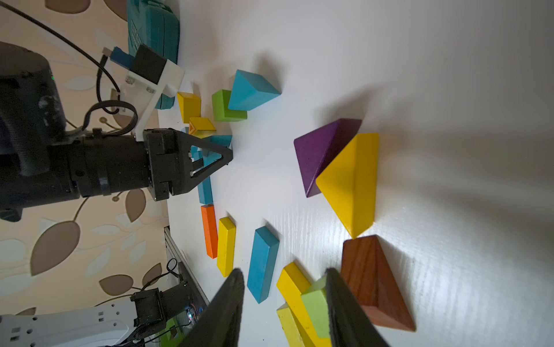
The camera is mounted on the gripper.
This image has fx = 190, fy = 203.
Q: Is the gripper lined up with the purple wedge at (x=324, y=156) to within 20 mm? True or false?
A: false
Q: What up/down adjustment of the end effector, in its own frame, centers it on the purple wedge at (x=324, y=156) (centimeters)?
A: It's 4.1 cm up in the gripper's frame.
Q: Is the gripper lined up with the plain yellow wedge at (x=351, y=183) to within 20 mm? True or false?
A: false
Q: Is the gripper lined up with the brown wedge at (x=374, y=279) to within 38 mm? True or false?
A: false
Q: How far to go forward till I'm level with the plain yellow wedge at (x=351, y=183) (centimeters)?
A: Looks like 3.5 cm.
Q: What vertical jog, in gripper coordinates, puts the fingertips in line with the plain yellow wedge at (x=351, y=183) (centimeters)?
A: It's 3.1 cm up in the gripper's frame.
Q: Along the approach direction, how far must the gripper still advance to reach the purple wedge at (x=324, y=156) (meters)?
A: Roughly 0.051 m.
